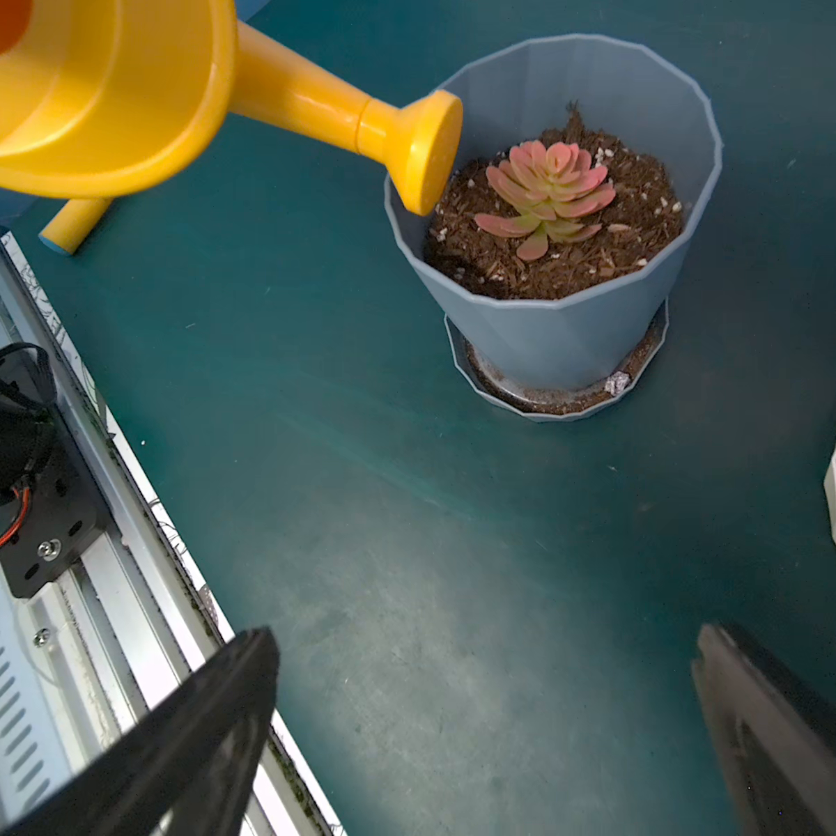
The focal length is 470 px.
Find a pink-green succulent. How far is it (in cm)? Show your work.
Pixel: (545, 181)
Edges: (500, 164), (594, 234)
Span in the image = √((594 − 500)² + (234 − 164)²) = 117 px
True span ≈ 6.0 cm
Distance = focal length × true span ÷ span in the image = 470 × 6.0 ÷ 117 = 24.1 cm
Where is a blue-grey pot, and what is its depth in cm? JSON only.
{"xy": [559, 343], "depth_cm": 20.5}
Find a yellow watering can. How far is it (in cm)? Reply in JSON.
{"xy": [57, 97], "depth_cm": 12.3}
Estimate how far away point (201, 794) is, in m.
0.073
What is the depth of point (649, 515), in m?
0.260
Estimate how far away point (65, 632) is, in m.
0.299
